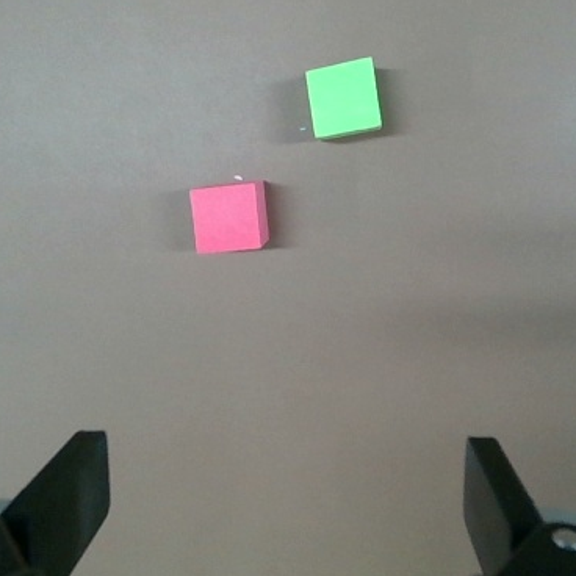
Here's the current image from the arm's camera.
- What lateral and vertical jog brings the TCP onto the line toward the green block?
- right: 22 mm; up: 159 mm
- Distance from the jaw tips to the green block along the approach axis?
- 382 mm
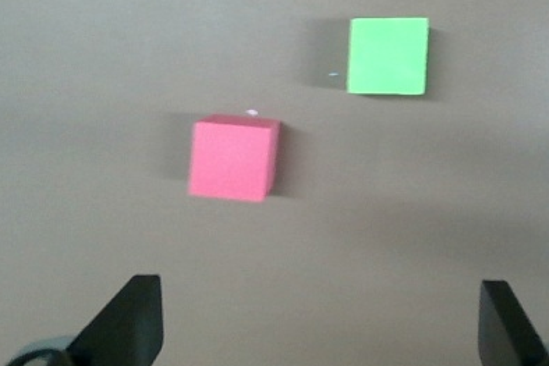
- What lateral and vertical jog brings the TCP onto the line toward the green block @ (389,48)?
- right: 36 mm; up: 83 mm
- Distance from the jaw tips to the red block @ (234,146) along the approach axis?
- 268 mm
